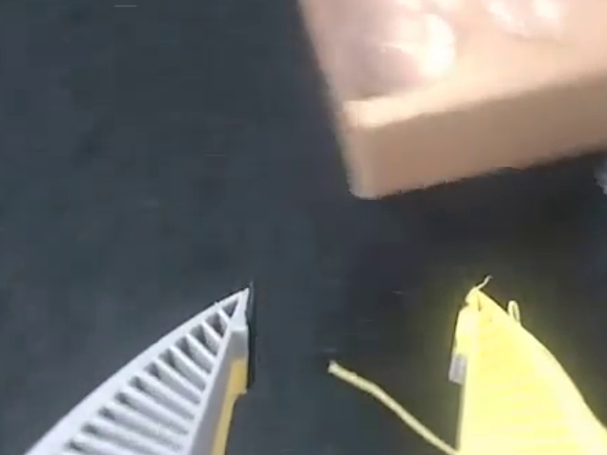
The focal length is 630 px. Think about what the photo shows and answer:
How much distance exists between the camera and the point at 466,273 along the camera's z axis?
0.197 metres

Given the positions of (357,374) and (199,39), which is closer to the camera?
(357,374)

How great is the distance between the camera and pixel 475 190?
0.207m

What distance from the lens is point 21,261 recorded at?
0.220 meters

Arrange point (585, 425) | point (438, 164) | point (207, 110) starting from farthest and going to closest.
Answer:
point (207, 110) → point (438, 164) → point (585, 425)

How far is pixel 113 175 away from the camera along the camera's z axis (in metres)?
0.228

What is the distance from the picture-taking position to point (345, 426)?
18.6cm

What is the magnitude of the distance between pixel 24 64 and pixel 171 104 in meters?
0.066

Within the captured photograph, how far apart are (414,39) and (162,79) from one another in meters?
0.096

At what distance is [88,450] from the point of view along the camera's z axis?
88mm

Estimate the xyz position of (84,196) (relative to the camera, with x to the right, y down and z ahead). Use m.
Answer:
(-0.078, -0.011, 0.227)

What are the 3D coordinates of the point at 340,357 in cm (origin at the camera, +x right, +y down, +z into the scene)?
(1.1, 4.0, 19.3)

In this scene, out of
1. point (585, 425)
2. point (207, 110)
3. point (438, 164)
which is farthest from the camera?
point (207, 110)

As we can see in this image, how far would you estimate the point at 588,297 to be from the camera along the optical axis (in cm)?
19.0

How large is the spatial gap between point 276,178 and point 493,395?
0.134 m

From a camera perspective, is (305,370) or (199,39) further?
(199,39)

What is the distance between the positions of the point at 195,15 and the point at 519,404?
0.673 ft

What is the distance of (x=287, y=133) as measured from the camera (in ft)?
0.740

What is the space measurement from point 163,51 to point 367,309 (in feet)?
0.427

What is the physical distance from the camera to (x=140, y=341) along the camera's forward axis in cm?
20.4

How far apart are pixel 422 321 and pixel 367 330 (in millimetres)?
17

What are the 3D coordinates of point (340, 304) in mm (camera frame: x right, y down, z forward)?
(12, 24, 200)

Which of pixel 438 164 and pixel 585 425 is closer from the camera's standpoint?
pixel 585 425
